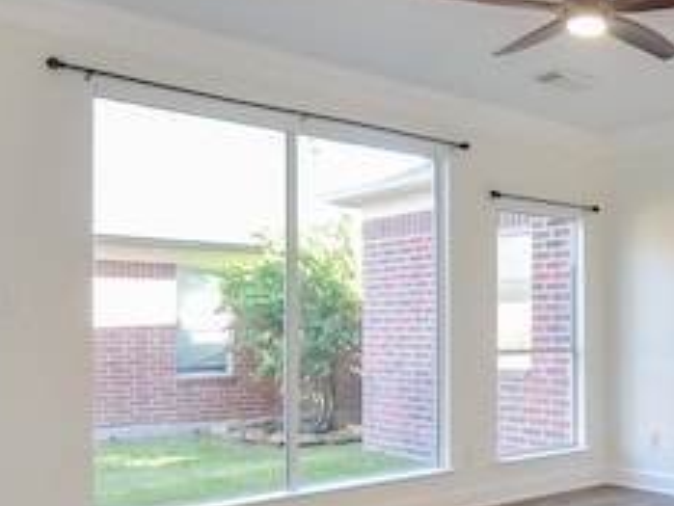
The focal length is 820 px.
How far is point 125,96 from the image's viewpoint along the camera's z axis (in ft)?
15.6

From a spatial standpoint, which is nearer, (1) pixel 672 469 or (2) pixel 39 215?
(2) pixel 39 215

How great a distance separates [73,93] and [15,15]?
41 cm

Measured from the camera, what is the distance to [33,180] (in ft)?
14.8

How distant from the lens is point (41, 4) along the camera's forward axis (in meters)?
4.52

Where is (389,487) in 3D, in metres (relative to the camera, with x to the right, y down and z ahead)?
(0.36, 1.50, 5.29)

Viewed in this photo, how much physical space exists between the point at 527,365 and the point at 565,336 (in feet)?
1.47

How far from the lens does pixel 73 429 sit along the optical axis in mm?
4511

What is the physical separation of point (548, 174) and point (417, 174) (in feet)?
3.64

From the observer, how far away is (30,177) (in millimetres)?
4514

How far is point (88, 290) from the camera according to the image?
4.59 meters

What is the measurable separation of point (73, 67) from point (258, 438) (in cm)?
220

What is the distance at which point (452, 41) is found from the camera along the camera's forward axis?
4.60 meters

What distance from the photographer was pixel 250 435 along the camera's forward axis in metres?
5.09

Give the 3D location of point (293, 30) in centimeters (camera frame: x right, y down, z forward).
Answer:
(-17, -118, 467)

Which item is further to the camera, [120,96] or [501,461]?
[501,461]

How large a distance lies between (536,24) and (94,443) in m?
3.10

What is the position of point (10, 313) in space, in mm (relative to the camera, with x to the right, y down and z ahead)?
(-1442, 302, 4434)

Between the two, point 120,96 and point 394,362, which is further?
point 394,362

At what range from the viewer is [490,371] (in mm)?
5778

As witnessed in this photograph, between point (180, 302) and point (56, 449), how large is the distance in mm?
961
